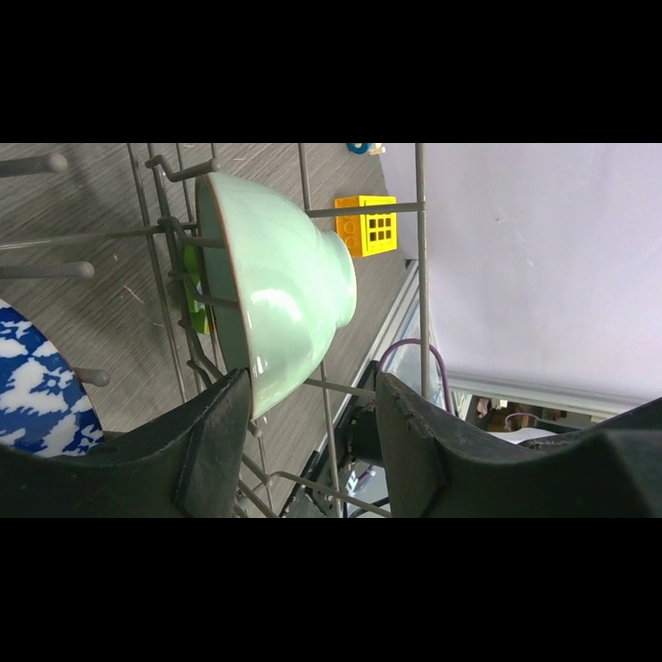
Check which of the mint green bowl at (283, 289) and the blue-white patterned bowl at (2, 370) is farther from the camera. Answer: the mint green bowl
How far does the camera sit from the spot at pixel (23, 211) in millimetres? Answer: 182 millimetres
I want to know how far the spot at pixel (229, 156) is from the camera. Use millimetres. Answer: 290 millimetres
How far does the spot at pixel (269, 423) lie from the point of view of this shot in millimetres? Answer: 363 millimetres
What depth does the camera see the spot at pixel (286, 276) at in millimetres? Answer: 148 millimetres
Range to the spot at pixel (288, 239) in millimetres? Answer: 152 millimetres
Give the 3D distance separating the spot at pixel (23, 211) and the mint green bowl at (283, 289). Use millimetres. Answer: 144 millimetres
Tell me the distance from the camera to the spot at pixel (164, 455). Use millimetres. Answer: 64 millimetres
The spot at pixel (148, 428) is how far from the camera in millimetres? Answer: 84 millimetres
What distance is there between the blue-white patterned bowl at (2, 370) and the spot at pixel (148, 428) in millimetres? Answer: 43 millimetres
